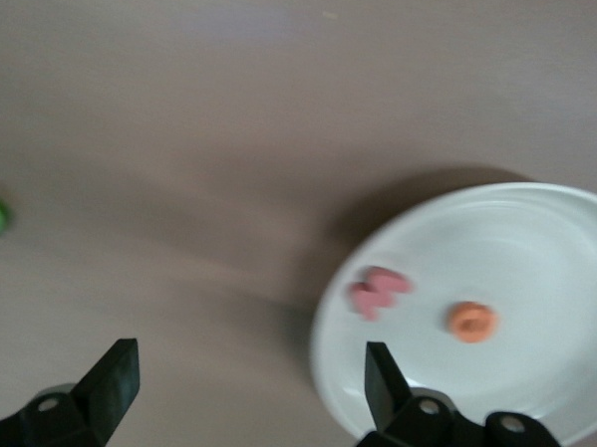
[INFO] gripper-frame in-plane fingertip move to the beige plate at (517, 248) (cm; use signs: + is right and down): [+14.9, -3.0]
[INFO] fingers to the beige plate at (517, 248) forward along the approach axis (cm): 6.0
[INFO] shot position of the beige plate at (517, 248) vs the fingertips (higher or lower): higher
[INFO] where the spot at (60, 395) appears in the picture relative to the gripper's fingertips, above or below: below
